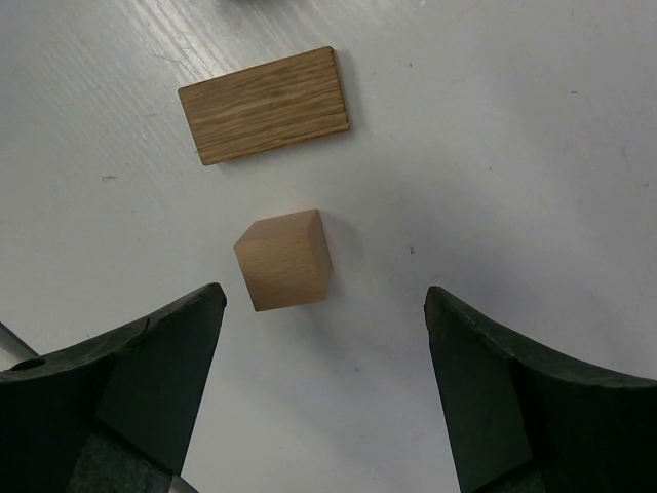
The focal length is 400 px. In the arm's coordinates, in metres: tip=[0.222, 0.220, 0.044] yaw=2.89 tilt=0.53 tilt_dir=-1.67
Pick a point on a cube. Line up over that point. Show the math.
Cube: at (284, 260)
Spot straight below the gripper: (324, 288)
Offset right in the image ≈ -0.015 m
Offset up in the image ≈ 0.012 m
Image right, in the arm's axes = (cos(yaw), sin(yaw)) = (cos(2.89), sin(2.89)) = (-0.969, 0.249)
Image up, in the arm's axes = (-sin(yaw), cos(yaw)) = (-0.249, -0.969)
Move = offset right × image right + offset up × image up = -0.015 × (-0.969, 0.249) + 0.012 × (-0.249, -0.969) = (0.012, -0.015) m
Target = tip + move = (0.222, 0.220) + (0.012, -0.015) = (0.234, 0.205) m
Distance to move = √(0.012² + (-0.015)²) = 0.019 m
Lined up to begin with (within 0.02 m)? 0.019 < 0.02, so yes
